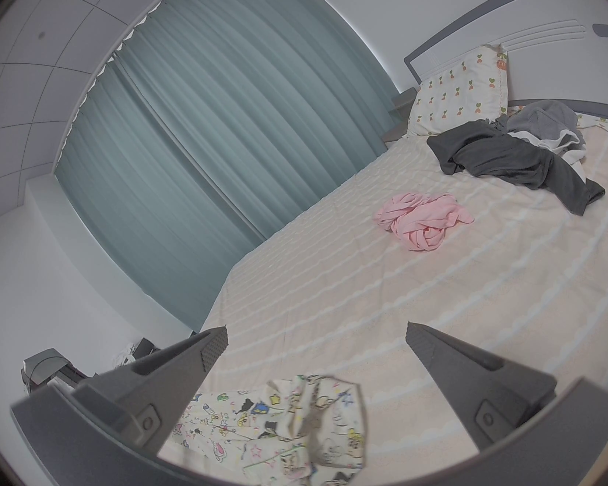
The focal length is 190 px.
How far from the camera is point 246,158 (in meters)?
1.376

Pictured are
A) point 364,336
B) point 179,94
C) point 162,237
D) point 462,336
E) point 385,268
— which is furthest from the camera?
point 162,237

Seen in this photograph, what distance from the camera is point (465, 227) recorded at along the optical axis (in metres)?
0.336

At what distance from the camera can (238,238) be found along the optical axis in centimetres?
164.5

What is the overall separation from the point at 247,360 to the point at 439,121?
4.139ft

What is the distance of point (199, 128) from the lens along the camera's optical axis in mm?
1241

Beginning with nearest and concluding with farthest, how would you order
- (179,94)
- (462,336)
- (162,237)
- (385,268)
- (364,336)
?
1. (462,336)
2. (364,336)
3. (385,268)
4. (179,94)
5. (162,237)

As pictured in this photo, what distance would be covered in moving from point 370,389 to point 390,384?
0.112 ft

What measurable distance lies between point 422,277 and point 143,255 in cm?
233.9

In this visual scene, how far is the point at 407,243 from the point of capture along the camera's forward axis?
0.398m

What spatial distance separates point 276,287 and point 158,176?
150.8cm

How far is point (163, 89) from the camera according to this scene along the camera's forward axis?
106.6 cm

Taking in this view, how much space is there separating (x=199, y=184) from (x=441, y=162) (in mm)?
1624

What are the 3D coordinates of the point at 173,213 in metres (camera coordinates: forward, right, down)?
(1.514, -1.176, -0.253)

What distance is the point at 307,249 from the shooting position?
82.6cm

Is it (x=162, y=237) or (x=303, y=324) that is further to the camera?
(x=162, y=237)

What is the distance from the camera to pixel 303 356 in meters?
0.401

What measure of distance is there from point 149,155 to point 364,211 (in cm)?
178.9

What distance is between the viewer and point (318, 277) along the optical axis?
606 millimetres

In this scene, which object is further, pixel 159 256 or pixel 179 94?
pixel 159 256

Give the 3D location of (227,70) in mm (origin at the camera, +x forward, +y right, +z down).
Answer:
(1072, -602, -1302)

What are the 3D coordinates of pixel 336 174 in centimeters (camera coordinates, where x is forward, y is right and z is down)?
(147.2, 25.8, -55.5)

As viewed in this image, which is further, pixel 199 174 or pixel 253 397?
pixel 199 174
